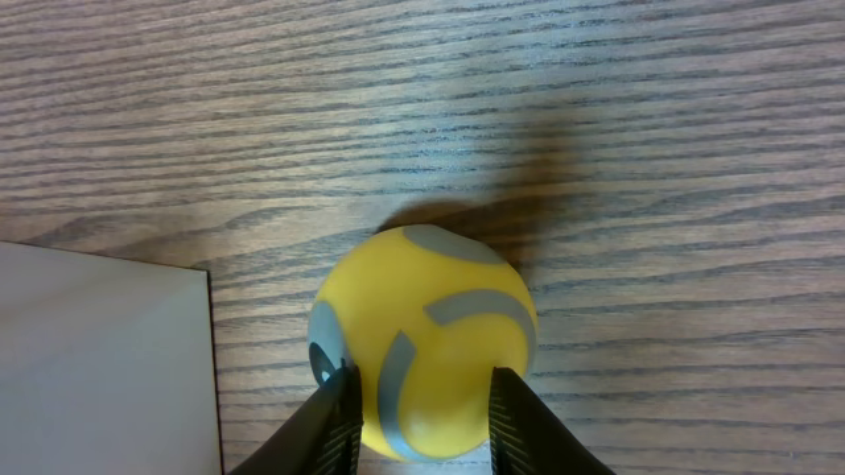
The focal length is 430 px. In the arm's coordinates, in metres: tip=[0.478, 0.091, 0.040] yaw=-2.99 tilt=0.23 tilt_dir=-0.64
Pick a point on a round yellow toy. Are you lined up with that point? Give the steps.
Round yellow toy: at (424, 316)
Going straight down, the gripper lands at: (417, 392)
Offset right in the picture ≈ 0.001 m
Offset up in the picture ≈ 0.017 m
Picture right, in the arm's axes = (cos(yaw), sin(yaw)) = (cos(-2.99), sin(-2.99)) = (-0.989, -0.151)
Picture up, in the arm's axes = (-sin(yaw), cos(yaw)) = (0.151, -0.989)
Move = offset right × picture right + offset up × picture up = 0.001 × (-0.989, -0.151) + 0.017 × (0.151, -0.989) = (0.002, -0.017) m
Target = tip + move = (0.478, 0.091) + (0.002, -0.017) = (0.480, 0.074) m
Distance to move = √(0.002² + (-0.017)²) = 0.017 m
Lined up (within 0.02 m)? 0.017 < 0.02, so yes
